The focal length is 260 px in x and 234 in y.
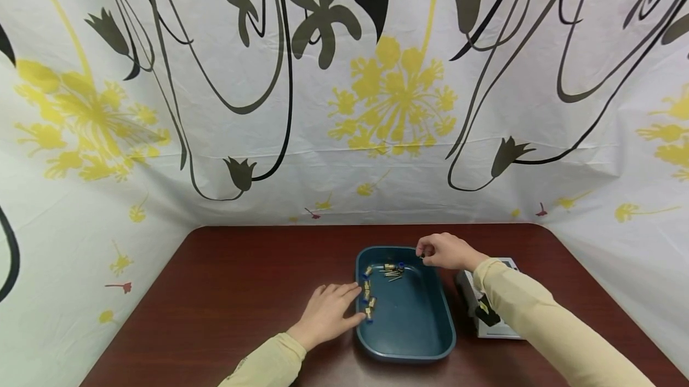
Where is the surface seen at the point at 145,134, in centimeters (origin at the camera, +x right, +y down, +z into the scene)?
(-40.2, -13.4, 51.7)

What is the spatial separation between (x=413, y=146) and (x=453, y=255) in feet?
0.830

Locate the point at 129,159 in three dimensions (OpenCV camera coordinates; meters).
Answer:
(-0.453, -0.080, 0.539)

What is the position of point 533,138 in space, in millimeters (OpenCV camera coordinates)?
(385, -124, 546)

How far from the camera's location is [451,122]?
519 millimetres

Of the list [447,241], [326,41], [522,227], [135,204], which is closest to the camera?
[326,41]

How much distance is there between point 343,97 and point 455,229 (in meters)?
0.545

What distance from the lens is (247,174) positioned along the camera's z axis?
22.52 inches

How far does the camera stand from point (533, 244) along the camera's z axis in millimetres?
684

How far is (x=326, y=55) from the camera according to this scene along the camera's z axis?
1.418 ft

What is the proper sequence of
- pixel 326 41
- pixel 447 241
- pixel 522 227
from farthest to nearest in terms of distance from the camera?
pixel 522 227
pixel 447 241
pixel 326 41

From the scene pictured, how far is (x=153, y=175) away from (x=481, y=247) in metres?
0.825

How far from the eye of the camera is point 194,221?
2.380 feet

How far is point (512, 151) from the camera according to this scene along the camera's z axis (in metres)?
0.593

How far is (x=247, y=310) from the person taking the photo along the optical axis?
55.0 centimetres

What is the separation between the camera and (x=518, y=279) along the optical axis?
35.8cm

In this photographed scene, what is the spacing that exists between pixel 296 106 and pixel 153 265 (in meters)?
0.528

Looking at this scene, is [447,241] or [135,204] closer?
[447,241]

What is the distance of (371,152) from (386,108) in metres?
0.105

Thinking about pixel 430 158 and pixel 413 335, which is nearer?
pixel 413 335

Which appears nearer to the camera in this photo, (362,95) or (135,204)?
(362,95)

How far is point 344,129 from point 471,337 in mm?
494

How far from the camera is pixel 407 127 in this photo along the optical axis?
20.62 inches
